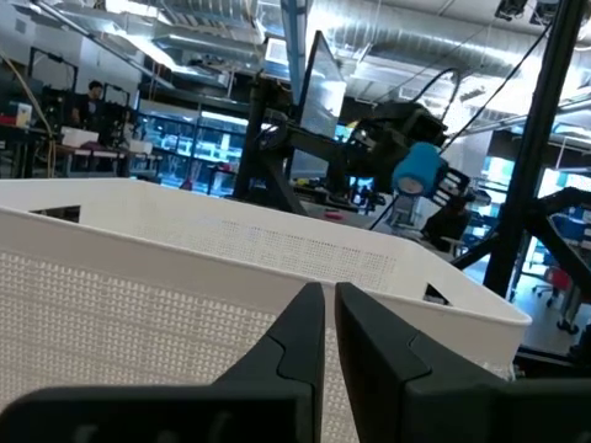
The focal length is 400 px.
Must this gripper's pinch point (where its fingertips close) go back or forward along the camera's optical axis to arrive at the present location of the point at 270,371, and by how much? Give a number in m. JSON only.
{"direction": "back", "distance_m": 0.048}

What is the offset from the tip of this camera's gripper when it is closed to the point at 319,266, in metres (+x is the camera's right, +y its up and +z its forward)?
(0.021, -0.035, 0.382)

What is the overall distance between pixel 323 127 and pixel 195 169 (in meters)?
4.064

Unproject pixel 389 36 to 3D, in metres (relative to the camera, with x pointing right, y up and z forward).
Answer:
(0.864, 1.703, 3.682)

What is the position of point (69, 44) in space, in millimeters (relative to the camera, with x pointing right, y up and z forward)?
(-2852, 2228, 4957)

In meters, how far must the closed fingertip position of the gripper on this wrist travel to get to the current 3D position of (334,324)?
0.009

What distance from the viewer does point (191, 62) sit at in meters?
5.324

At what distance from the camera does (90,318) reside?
217 mm

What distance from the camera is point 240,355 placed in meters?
0.218

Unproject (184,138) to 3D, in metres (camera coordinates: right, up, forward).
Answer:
(-1.454, 1.081, 5.175)

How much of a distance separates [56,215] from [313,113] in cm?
95.9

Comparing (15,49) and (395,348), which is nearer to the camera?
(395,348)

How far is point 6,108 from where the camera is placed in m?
3.311

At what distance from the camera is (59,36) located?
16.044 feet

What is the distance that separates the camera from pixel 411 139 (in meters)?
0.589

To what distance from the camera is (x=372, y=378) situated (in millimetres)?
74

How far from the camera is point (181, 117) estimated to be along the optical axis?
522.6 cm

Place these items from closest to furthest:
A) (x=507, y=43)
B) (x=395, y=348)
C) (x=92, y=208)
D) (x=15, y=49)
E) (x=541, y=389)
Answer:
(x=541, y=389), (x=395, y=348), (x=92, y=208), (x=507, y=43), (x=15, y=49)

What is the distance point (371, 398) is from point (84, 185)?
0.403 meters

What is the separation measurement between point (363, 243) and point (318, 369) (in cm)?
43.2

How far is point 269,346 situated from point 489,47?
431.4cm

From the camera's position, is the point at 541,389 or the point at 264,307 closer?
the point at 541,389

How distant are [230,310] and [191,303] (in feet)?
0.071

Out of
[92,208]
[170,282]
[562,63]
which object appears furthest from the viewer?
[562,63]

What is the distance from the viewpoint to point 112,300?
215 mm

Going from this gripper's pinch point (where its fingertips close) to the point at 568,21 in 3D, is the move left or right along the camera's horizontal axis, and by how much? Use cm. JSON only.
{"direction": "right", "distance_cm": 47.3}
